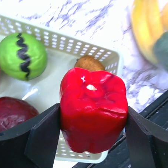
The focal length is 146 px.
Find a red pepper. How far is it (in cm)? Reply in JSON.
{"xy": [92, 108], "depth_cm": 11.5}
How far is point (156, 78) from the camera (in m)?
0.401
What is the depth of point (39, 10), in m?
0.316
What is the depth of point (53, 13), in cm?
32.5
